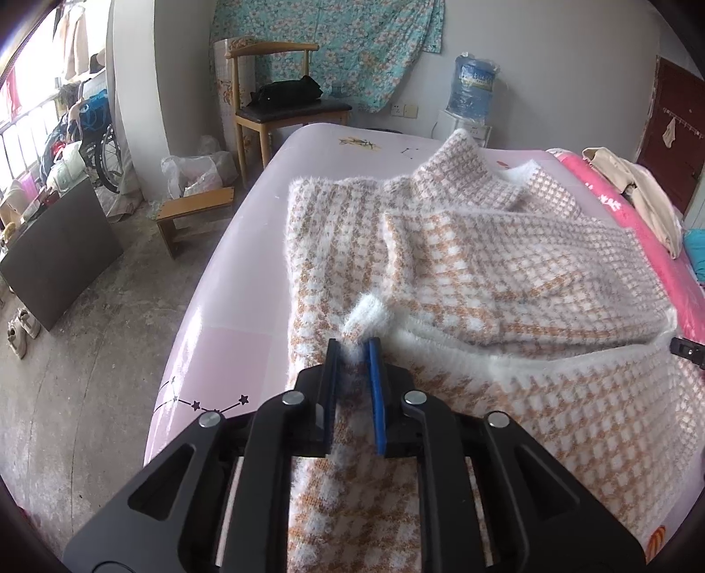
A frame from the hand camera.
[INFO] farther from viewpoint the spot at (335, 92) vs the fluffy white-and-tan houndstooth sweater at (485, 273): the spot at (335, 92)
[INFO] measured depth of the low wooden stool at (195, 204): 31 in
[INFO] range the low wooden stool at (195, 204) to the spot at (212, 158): 18 in
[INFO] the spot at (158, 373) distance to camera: 23 in
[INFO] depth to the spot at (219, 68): 38 in
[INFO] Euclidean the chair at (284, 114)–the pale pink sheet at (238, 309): 36 in
